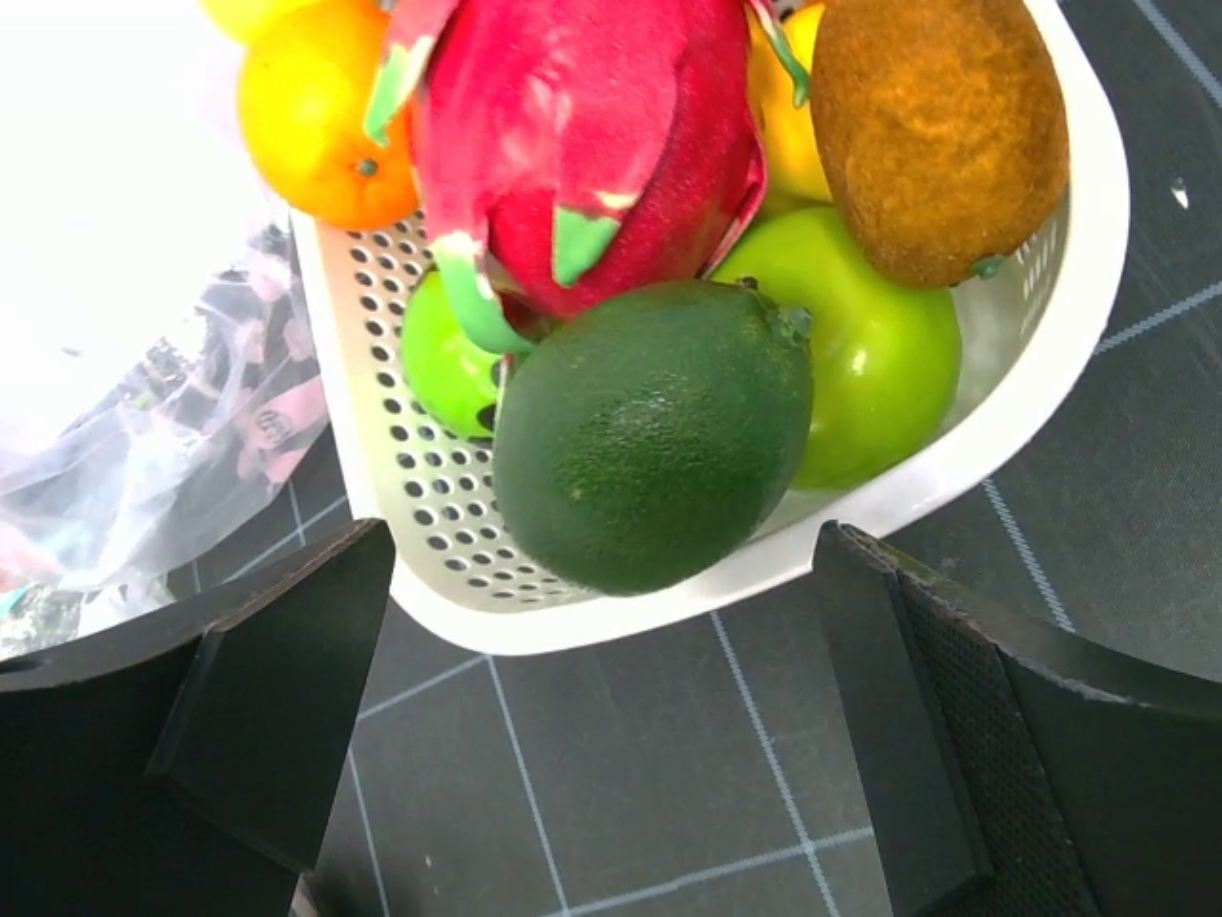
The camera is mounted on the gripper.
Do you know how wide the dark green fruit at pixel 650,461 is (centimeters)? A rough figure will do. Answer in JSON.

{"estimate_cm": 7}

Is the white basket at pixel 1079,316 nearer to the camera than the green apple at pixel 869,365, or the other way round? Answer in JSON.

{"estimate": "white basket"}

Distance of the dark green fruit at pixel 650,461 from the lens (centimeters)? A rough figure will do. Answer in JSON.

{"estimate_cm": 15}

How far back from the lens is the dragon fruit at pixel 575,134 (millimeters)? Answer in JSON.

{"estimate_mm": 157}

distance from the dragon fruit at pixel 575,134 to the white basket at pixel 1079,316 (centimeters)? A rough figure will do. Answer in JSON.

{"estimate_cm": 11}

